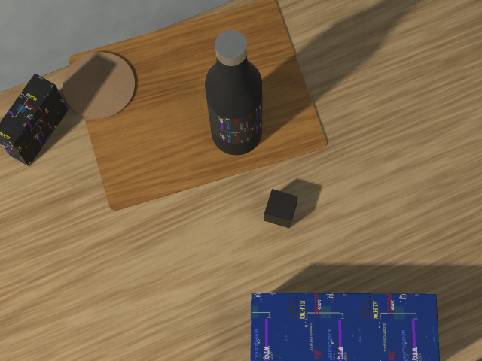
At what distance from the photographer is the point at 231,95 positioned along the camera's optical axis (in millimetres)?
983

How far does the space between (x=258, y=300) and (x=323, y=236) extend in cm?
13.5

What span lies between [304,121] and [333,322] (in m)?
0.260

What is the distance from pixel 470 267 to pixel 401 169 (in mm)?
136

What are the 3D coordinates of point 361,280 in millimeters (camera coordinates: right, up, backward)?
(135, -113, -1084)

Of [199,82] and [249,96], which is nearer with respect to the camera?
[249,96]

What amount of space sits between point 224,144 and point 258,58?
131 mm

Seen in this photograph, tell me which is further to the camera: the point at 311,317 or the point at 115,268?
the point at 115,268

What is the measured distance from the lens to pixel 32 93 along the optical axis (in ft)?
3.545

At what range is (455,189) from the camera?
43.92 inches

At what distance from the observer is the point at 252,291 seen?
1083 mm

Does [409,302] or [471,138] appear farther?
[471,138]

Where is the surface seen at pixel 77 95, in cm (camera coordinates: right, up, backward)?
(-19.4, 10.2, -115.5)

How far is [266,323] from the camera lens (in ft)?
3.282

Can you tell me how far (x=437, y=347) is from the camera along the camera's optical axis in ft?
3.245

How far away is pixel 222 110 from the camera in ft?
3.305

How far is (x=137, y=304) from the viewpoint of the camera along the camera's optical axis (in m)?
1.081
